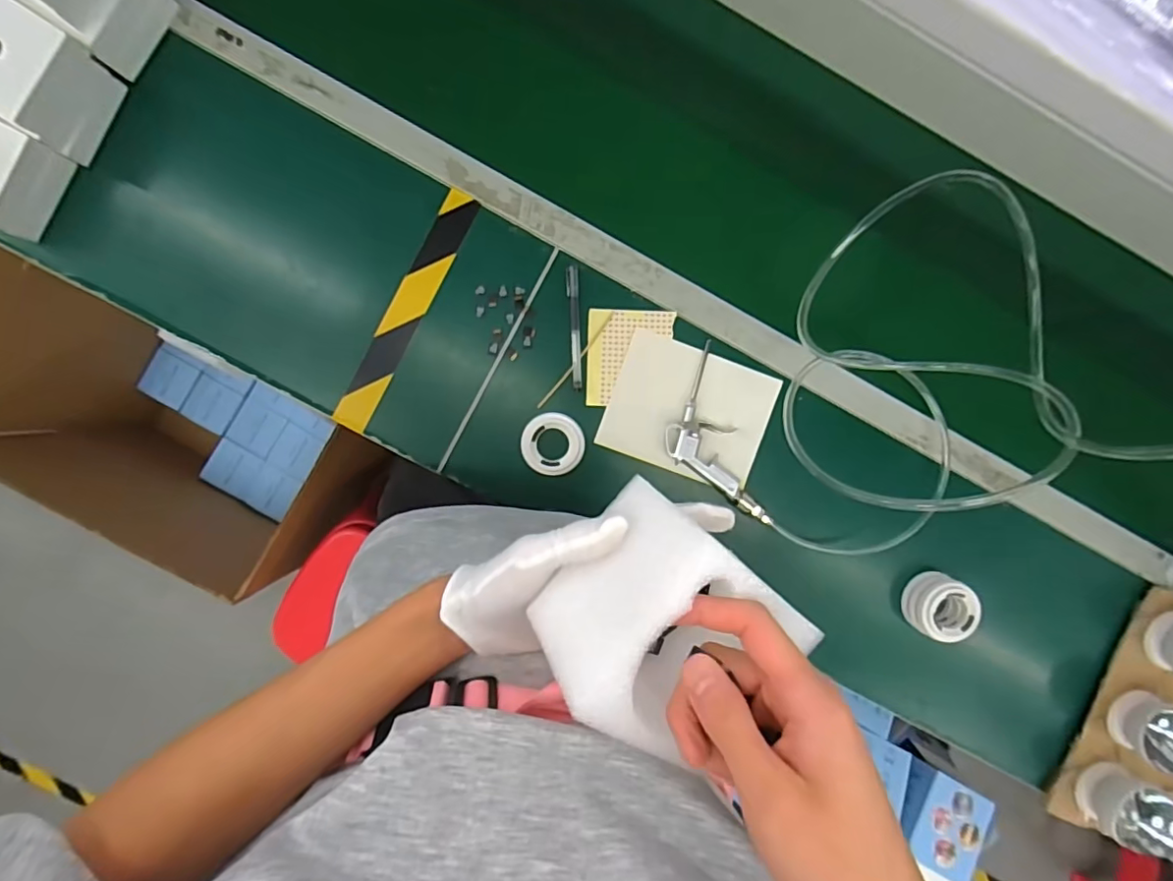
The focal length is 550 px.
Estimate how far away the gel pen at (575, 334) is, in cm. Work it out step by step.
Edges: (571, 263), (576, 389)
Physical size across the line of sight ≈ 14.7 cm
Size in the image = sqrt((576 - 571)^2 + (389 - 263)^2) = 126 px
Distance = focal length * physical size / size in the image = 550 * 14.7 / 126 = 64.2 cm
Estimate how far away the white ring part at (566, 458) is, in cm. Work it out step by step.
Edges: (519, 443), (585, 443)
Physical size across the line of sight ≈ 7.7 cm
Size in the image = 585 - 519 = 66 px
Distance = focal length * physical size / size in the image = 550 * 7.7 / 66 = 64.2 cm
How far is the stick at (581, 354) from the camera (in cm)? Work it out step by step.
Edges: (612, 311), (538, 409)
Physical size across the line of sight ≈ 14.6 cm
Size in the image = sqrt((612 - 538)^2 + (409 - 311)^2) = 123 px
Distance = focal length * physical size / size in the image = 550 * 14.6 / 123 = 65.3 cm
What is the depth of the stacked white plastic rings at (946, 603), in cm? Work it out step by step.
Edges: (900, 607), (981, 607)
Physical size across the line of sight ≈ 10.0 cm
Size in the image = 981 - 900 = 81 px
Distance = focal length * physical size / size in the image = 550 * 10.0 / 81 = 67.9 cm
